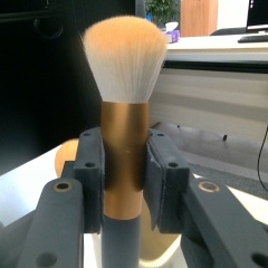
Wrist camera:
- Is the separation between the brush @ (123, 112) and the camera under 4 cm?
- no
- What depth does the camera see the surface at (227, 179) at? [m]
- 1.535 m
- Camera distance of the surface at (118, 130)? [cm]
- 8.0 cm
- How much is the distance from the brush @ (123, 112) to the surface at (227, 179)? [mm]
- 1583 mm
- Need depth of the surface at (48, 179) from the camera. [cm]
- 46.8 cm
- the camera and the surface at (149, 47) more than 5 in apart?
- no
